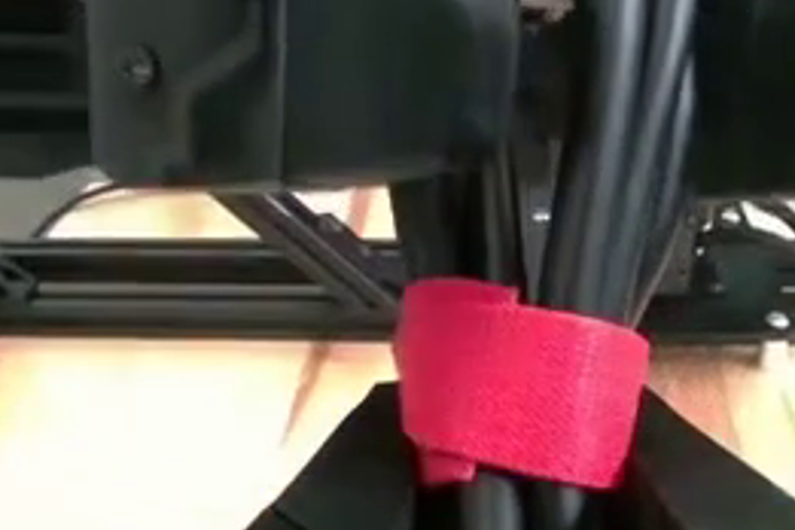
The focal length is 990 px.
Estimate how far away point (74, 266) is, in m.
0.547
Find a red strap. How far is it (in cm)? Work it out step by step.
Pixel: (519, 373)
Opposite edges: (399, 380), (640, 384)
Span in pixels = sqrt((640 - 399)^2 + (384 - 380)^2) = 241 px
True span ≈ 2.0 cm
Distance from the camera = focal length * true span / span in pixels = 990 * 2.0 / 241 = 8.2 cm
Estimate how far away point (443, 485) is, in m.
0.081
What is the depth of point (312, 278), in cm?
49.6
